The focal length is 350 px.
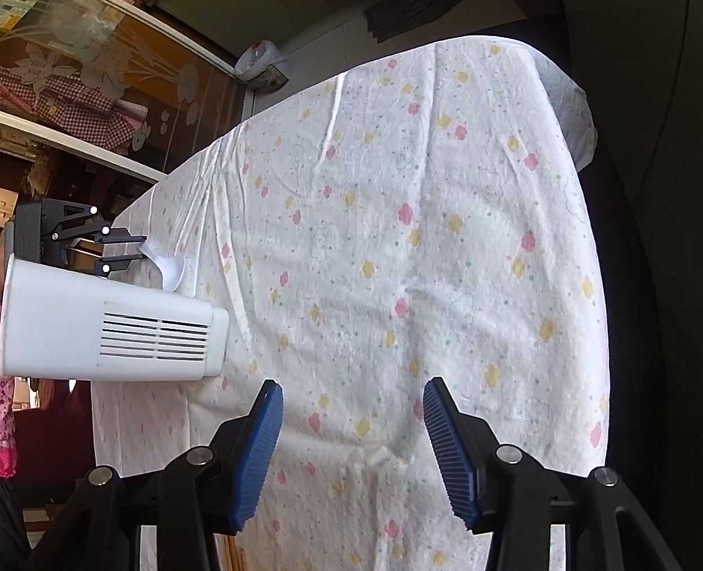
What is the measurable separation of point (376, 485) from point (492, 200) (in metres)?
0.151

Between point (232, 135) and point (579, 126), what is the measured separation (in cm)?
33.1

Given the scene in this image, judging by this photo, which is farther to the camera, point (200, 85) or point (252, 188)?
point (200, 85)

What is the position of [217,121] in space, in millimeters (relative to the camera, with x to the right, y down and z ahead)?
(-594, -741, 1346)

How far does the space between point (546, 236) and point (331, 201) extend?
0.124 m

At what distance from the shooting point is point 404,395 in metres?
0.158

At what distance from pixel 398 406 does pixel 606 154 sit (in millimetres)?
822

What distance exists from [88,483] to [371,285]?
6.03 inches

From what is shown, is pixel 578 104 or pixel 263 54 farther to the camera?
pixel 263 54

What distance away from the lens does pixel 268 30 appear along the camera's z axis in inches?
52.63

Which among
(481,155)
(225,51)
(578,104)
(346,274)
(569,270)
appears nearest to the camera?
(569,270)

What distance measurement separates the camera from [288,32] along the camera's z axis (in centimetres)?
137.8

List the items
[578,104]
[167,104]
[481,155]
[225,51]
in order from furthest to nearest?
[225,51], [167,104], [578,104], [481,155]

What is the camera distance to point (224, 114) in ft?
4.574

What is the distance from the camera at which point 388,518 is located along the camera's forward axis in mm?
147

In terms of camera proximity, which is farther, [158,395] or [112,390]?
[112,390]

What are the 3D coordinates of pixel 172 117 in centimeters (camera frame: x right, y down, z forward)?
(-70.5, -67.7, 113.3)

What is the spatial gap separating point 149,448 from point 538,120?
0.413 meters

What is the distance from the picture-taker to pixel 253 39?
1377mm

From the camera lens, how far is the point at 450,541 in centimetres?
12.8

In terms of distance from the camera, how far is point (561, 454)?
113mm

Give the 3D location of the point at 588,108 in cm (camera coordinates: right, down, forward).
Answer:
(24.1, -18.5, 25.8)

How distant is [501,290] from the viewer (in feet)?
0.473
